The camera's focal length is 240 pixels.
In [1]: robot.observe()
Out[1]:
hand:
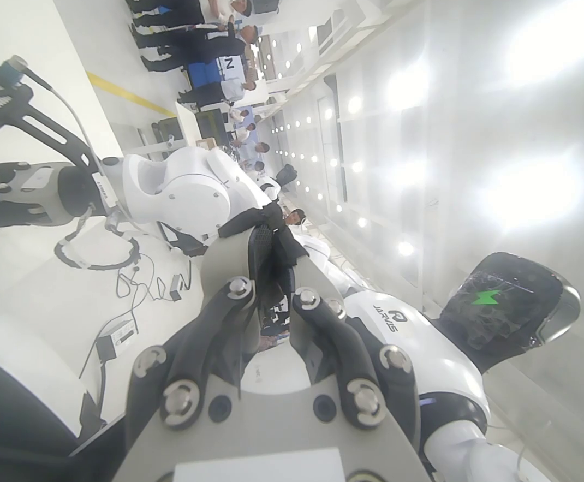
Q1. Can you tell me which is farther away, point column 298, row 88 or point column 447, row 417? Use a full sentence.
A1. From the camera's viewpoint, the farther of point column 298, row 88 and point column 447, row 417 is point column 298, row 88.

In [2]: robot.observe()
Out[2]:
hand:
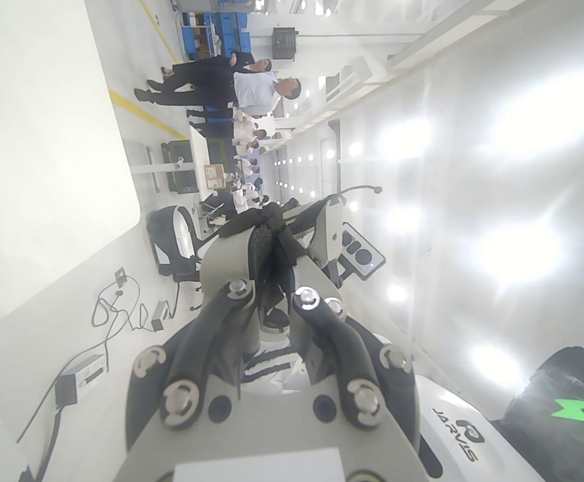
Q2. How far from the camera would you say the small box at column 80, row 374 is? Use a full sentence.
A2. Seen from the camera, the small box at column 80, row 374 lies at a depth of 1.12 meters.

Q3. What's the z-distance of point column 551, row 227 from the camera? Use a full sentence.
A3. Relative to the camera, point column 551, row 227 sits at a depth of 3.30 meters.

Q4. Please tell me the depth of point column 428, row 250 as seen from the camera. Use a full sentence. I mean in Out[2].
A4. By my estimate, point column 428, row 250 is 4.79 meters from the camera.

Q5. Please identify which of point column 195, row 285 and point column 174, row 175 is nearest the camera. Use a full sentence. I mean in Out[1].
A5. Between point column 195, row 285 and point column 174, row 175, the one closer to the camera is point column 174, row 175.

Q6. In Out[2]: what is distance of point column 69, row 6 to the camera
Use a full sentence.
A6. The distance from the camera to point column 69, row 6 is 0.42 meters.

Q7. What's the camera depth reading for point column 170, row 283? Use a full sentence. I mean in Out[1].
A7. Along the camera's viewing axis, point column 170, row 283 is 2.34 meters out.

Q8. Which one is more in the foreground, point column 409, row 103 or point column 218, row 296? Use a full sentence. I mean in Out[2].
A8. Comparing point column 409, row 103 and point column 218, row 296, the smaller distance from the camera belongs to point column 218, row 296.

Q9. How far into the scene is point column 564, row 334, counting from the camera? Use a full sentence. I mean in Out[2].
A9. The camera depth at point column 564, row 334 is 3.28 meters.

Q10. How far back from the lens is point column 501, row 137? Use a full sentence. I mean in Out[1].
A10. The image puts point column 501, row 137 at a depth of 3.59 meters.

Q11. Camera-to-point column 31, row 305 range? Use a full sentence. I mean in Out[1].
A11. The estimated depth of point column 31, row 305 from the camera is 0.97 meters.

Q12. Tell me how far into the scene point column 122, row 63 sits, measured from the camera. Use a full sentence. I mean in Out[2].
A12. From where the picture was taken, point column 122, row 63 is about 2.16 meters away.

